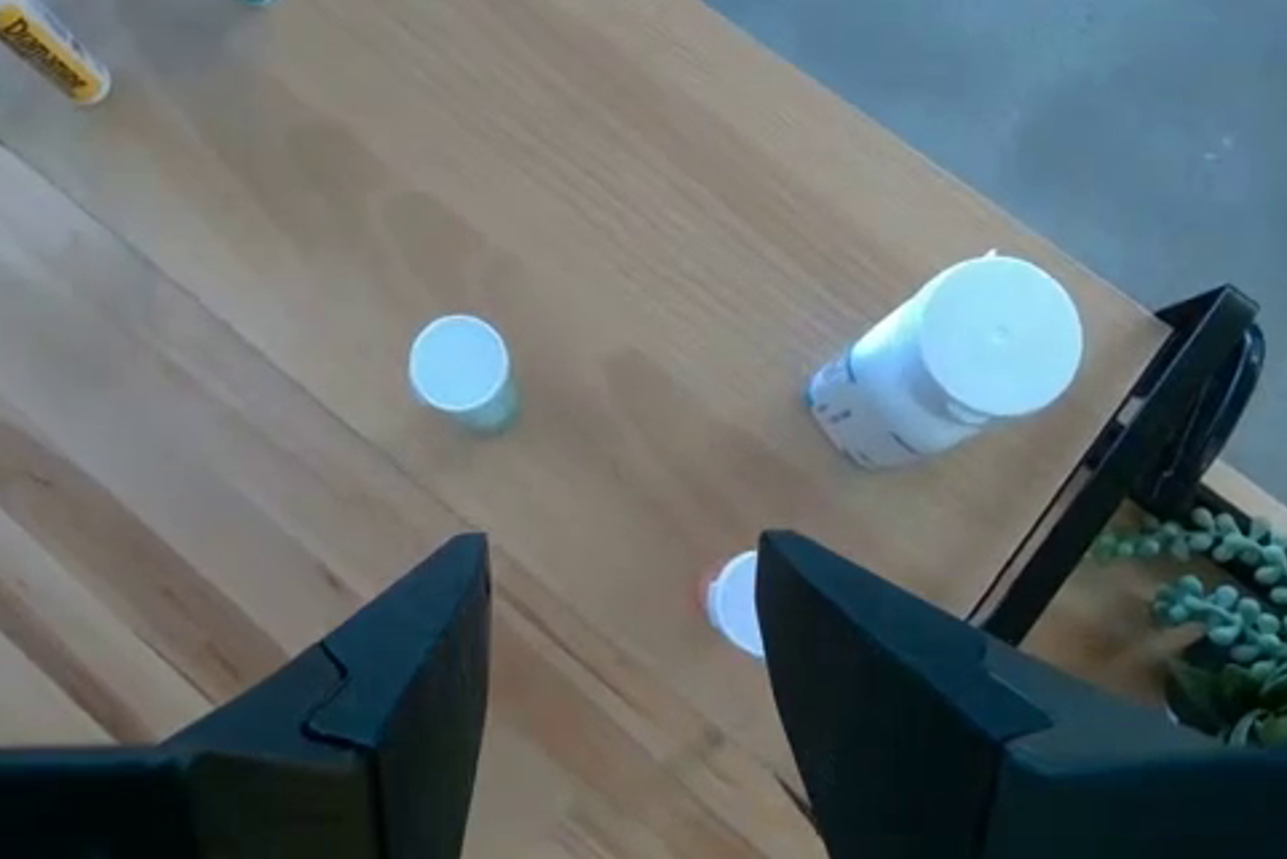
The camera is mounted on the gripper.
Would the pale teal bottle located at (456, 362) go between two walls 40 millimeters apart?
Answer:
Yes.
Checking: how far is the larger white bottle located at (953, 351) from my camera right now?
Answer:
Around 204 millimeters.
How far back from the lens is the pale teal bottle located at (456, 362)?
Answer:
Around 230 millimeters.
